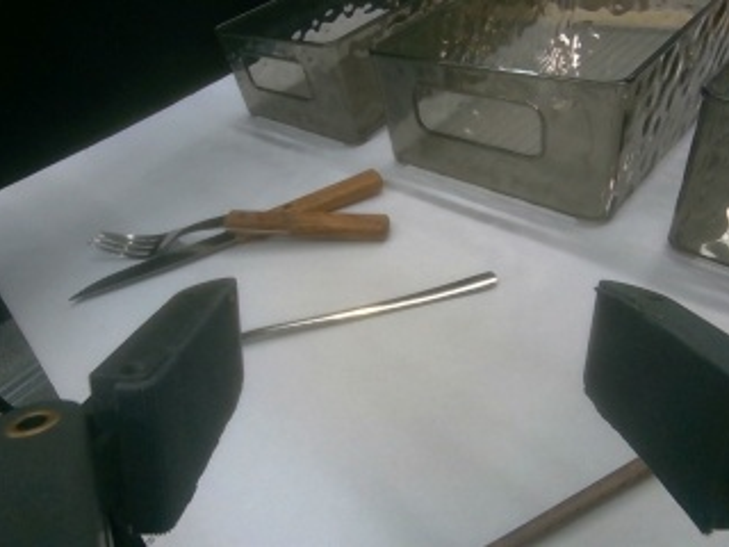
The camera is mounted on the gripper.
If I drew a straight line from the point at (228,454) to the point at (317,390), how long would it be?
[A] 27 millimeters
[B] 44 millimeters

[B]

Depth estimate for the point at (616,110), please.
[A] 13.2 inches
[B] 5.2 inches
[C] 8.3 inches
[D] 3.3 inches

[C]

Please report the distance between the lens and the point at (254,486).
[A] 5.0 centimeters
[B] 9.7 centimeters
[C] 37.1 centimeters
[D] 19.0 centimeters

[D]

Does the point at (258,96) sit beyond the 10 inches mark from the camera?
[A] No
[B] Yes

[B]

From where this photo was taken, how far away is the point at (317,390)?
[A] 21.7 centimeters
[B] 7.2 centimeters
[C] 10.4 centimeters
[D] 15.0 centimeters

[A]

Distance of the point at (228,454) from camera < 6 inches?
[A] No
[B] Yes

[A]

